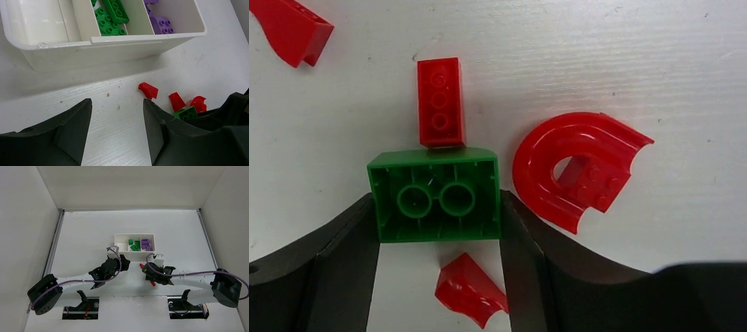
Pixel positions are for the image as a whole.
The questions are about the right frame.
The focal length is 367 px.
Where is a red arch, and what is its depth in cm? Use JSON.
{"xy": [572, 170], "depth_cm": 14.2}
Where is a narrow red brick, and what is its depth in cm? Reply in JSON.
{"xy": [440, 102], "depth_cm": 13.8}
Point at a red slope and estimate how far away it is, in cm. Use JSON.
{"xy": [283, 19], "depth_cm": 13.4}
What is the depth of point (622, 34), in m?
0.137
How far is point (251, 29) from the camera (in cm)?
15.0
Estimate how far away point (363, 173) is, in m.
0.162
